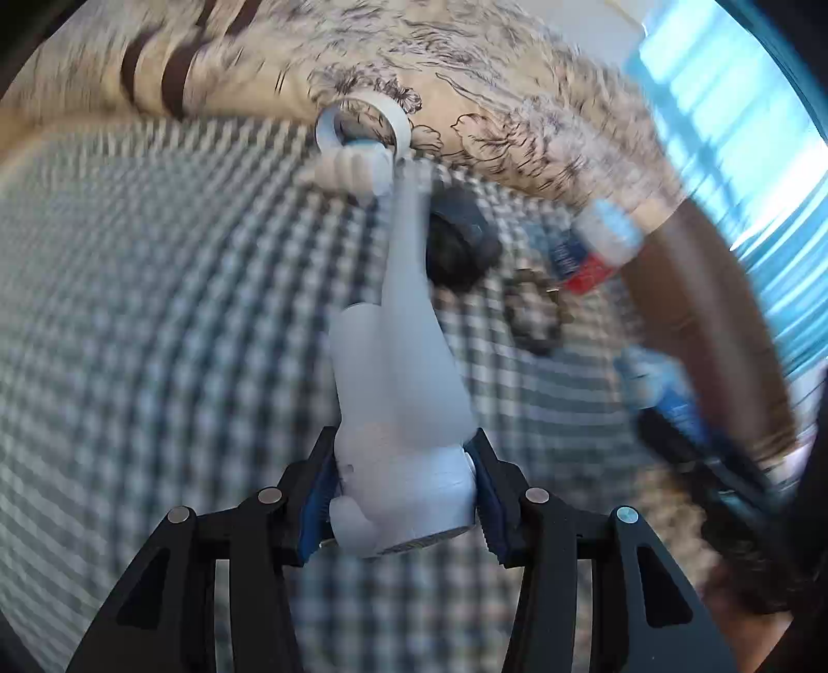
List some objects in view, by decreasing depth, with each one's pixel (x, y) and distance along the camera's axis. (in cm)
- white tape roll: [327, 140]; 23.4 cm
- brown bracelet: [541, 339]; 22.9 cm
- white plastic bottle: [602, 238]; 21.4 cm
- white plastic object: [364, 170]; 19.7 cm
- black round object: [462, 246]; 18.6 cm
- white plastic object: [407, 476]; 8.2 cm

